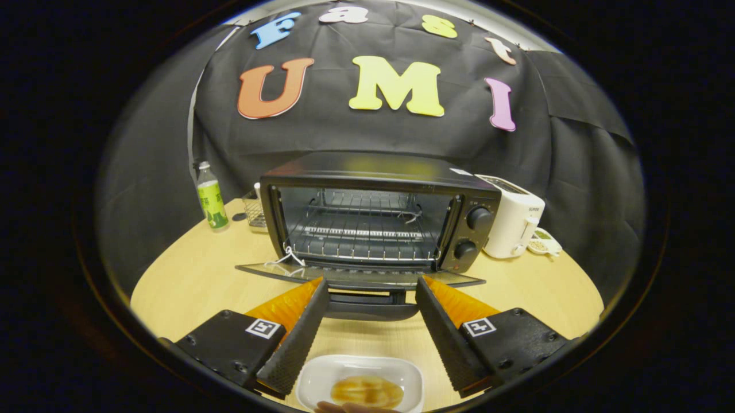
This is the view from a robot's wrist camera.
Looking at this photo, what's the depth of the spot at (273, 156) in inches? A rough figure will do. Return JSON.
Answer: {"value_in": 22}
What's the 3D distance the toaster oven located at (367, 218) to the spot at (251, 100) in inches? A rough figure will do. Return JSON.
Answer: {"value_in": 26}
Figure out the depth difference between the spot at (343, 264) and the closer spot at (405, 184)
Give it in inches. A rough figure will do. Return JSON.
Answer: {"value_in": 3}
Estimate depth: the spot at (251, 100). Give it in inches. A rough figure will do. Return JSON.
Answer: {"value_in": 18}
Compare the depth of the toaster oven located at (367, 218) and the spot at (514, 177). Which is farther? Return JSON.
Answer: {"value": "spot at (514, 177)"}
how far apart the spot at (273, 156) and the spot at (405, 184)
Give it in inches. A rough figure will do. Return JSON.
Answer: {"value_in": 21}
